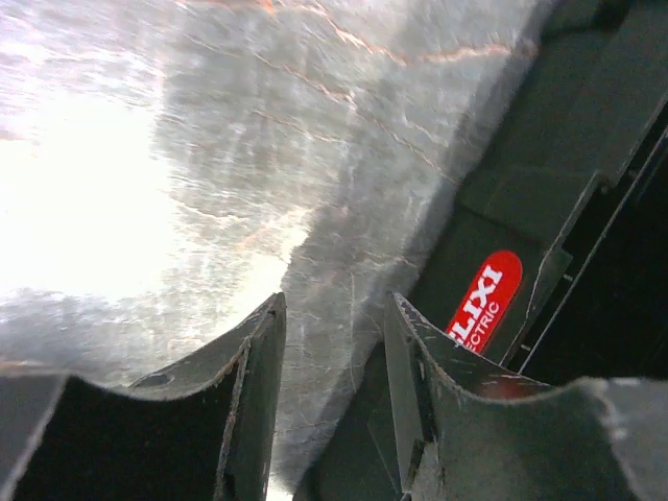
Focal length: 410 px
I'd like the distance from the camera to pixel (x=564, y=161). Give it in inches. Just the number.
6.5
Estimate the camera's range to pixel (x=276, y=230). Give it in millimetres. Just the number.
217
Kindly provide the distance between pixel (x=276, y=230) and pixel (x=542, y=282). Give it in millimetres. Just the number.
130
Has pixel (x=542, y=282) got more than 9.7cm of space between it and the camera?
yes
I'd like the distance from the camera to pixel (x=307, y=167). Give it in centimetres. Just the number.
21.2
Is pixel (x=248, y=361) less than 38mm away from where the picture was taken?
no
